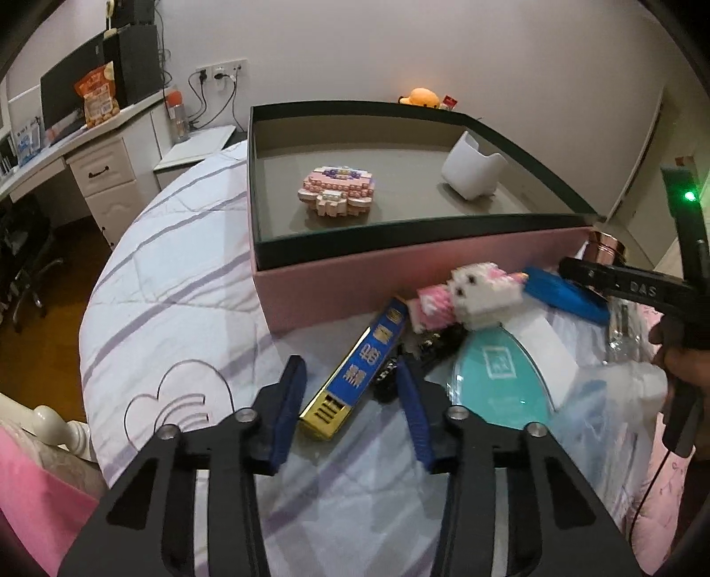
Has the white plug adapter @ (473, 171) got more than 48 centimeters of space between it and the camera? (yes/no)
No.
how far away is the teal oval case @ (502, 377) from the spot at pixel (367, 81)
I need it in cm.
140.5 centimeters or so.
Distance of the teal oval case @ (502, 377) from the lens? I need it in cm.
10.1 centimeters from the camera.
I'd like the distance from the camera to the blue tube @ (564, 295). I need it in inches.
6.3 inches or so.
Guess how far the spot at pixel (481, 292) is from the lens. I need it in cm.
It's roughly 10.6 centimeters from the lens.
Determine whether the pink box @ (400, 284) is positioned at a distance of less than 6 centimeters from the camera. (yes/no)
No.
